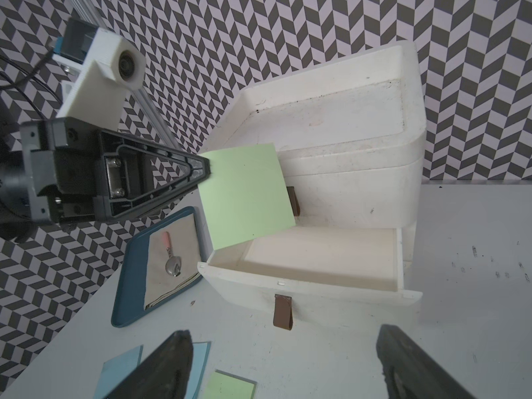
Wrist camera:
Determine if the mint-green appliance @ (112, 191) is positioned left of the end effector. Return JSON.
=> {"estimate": null}
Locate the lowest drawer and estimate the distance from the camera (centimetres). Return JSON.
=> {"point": [331, 304], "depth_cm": 22}
